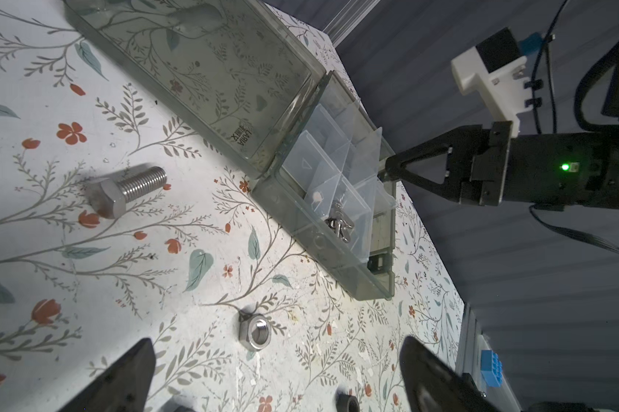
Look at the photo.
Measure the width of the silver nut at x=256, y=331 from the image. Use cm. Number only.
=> 2.7
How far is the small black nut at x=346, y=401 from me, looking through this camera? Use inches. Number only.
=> 9.3
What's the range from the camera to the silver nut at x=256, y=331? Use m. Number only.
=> 0.200
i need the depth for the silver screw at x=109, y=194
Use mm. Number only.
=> 153
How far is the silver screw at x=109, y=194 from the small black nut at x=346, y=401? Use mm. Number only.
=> 261
